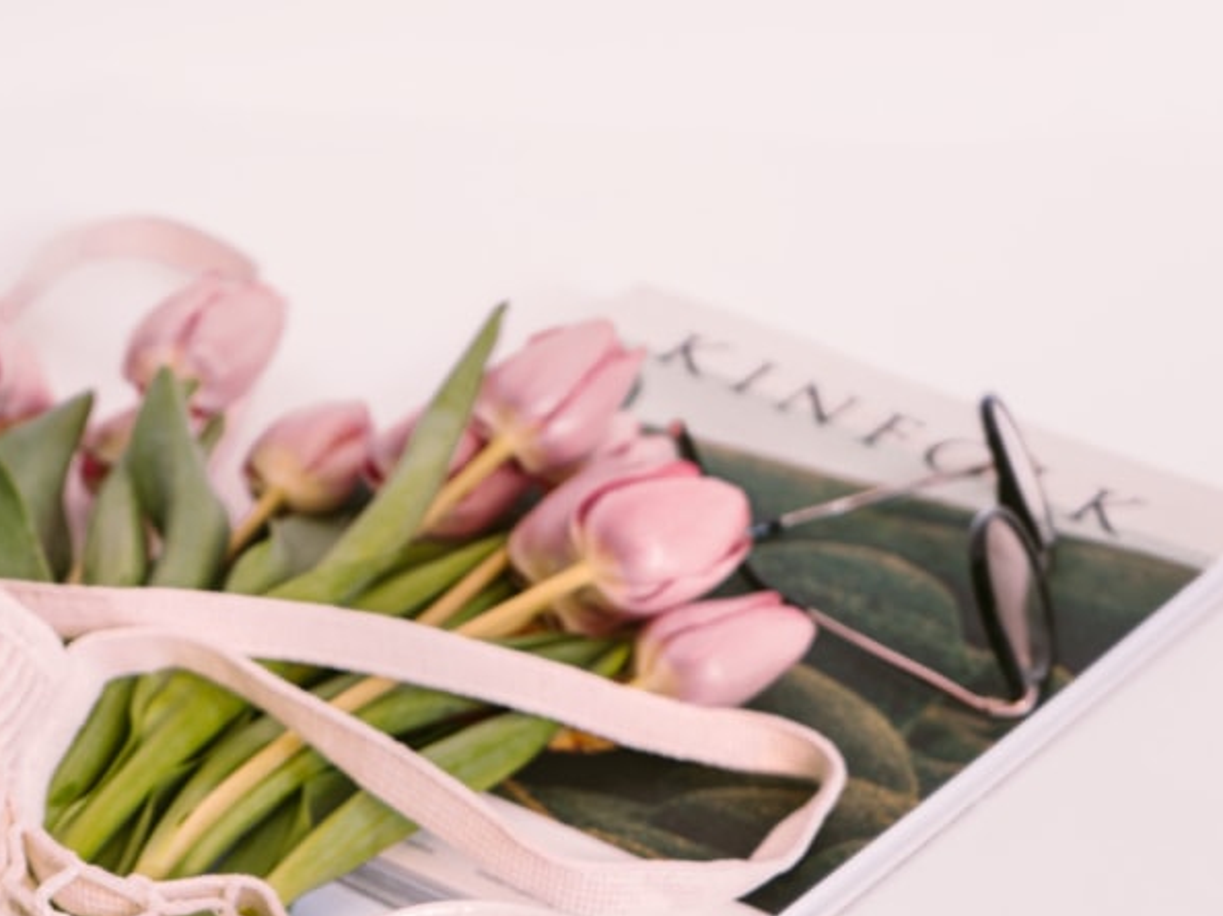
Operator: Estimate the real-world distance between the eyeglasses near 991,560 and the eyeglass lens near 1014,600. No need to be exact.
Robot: 14 mm
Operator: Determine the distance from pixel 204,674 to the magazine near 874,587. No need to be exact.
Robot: 218 mm
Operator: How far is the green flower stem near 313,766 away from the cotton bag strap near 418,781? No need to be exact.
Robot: 33 mm
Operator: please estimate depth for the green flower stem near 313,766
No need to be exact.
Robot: 928 mm
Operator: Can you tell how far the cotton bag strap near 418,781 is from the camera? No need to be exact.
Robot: 910 mm
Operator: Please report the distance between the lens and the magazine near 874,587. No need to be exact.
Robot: 1036 mm
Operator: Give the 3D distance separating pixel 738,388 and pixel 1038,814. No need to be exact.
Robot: 225 mm
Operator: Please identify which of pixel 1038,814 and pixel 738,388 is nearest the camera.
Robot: pixel 1038,814
